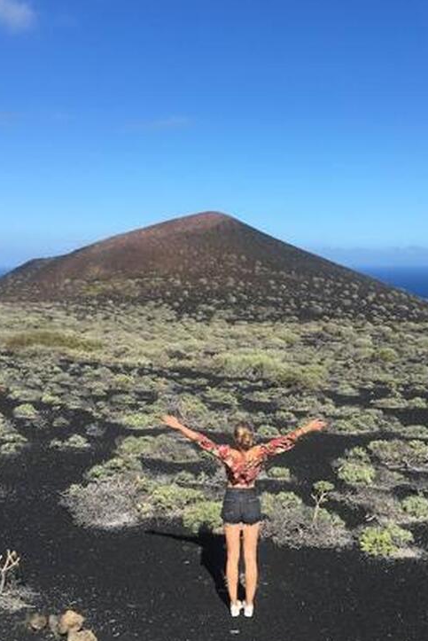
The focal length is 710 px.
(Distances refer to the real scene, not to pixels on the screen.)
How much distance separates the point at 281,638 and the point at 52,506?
6.05 metres

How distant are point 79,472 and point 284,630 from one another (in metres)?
7.70

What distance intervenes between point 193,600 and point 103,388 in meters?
16.4

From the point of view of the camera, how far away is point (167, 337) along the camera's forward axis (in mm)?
41800

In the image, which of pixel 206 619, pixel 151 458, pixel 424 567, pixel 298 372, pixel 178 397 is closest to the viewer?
pixel 206 619

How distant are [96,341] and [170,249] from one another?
42801mm

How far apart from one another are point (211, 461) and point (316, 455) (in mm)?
2760

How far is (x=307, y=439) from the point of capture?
18749mm

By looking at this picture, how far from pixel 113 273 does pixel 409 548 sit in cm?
6397

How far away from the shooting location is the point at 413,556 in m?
10.9

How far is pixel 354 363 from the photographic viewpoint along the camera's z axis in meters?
33.4

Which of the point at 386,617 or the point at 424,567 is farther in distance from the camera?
the point at 424,567

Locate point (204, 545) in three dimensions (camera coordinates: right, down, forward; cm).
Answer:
(-16, 357, 1116)

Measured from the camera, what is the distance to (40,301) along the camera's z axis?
6525 centimetres

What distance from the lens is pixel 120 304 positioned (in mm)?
60851

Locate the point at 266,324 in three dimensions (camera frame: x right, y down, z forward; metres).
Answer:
(3.79, 0.27, 51.60)

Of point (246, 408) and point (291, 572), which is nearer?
point (291, 572)

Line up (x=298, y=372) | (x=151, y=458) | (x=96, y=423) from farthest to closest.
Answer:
(x=298, y=372), (x=96, y=423), (x=151, y=458)

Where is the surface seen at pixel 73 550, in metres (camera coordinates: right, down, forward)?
(-2.16, 3.54, 10.89)

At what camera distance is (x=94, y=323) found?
1933 inches

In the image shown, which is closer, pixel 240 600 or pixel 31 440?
pixel 240 600

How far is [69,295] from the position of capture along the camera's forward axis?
66.5 metres

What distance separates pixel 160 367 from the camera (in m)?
31.1
